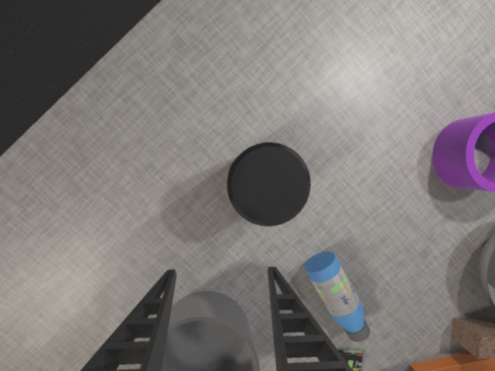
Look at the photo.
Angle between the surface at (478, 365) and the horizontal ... 1°
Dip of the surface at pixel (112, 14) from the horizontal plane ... 90°
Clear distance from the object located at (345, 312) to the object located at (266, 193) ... 9.3 cm
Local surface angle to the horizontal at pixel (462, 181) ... 89°
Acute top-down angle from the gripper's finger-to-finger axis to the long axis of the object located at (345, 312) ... 61°
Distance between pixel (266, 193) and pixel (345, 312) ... 20.0 cm
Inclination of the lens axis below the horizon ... 84°
